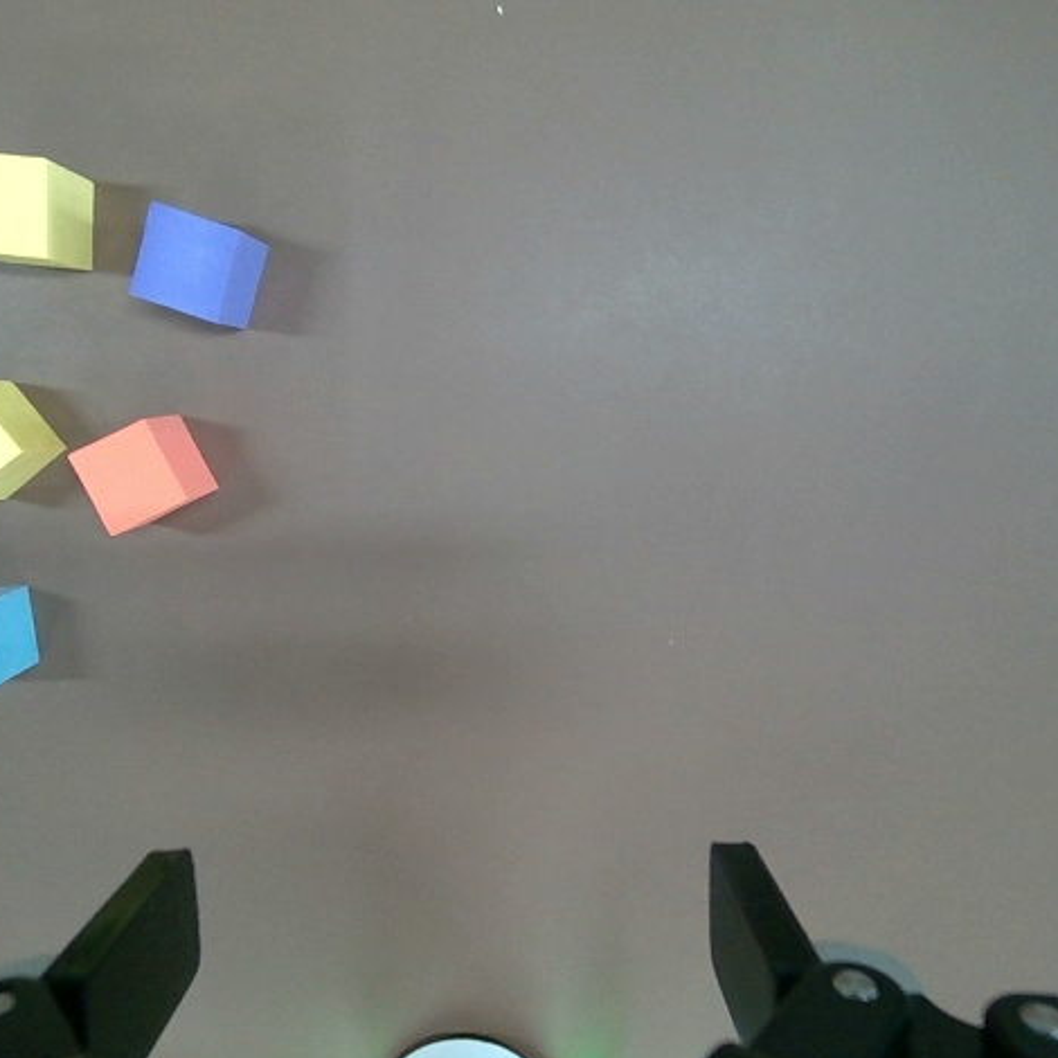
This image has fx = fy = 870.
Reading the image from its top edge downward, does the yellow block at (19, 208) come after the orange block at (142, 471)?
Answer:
no
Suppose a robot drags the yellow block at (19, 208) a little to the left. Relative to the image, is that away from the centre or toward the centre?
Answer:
away from the centre
